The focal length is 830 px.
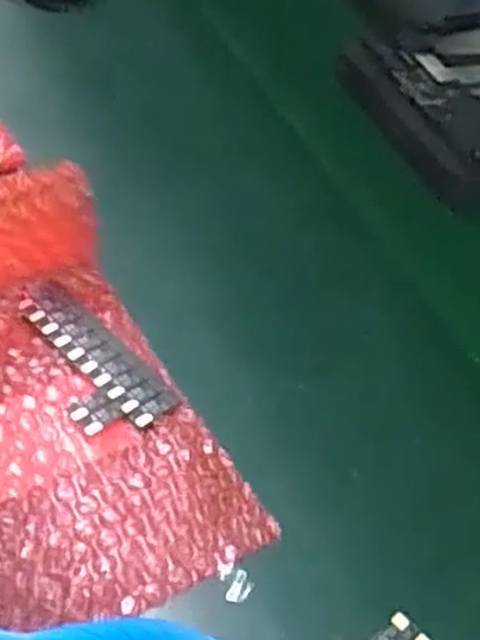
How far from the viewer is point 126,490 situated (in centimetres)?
35.4

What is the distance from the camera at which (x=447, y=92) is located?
543mm

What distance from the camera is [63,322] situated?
40.9 centimetres

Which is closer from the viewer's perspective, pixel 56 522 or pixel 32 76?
pixel 56 522

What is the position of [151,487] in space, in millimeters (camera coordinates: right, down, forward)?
(-38, 72, 355)

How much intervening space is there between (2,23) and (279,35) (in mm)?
212

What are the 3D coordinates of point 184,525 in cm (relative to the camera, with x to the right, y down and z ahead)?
(-2.3, 8.6, 34.0)

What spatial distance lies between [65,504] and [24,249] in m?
0.124

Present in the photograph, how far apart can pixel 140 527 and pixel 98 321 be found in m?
0.111

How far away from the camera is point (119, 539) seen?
13.31 inches

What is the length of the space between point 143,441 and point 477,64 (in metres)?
0.351

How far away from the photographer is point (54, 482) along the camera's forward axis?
35.4cm

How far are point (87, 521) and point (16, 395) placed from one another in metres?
0.072

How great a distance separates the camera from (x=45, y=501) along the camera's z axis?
13.70 inches

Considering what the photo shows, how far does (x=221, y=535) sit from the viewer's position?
1.098 feet

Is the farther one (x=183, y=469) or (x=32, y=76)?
(x=32, y=76)

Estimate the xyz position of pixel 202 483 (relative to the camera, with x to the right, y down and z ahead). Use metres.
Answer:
(-0.016, 0.070, 0.352)

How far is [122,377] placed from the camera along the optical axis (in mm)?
386

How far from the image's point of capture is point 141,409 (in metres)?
0.376

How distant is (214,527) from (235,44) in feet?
1.645
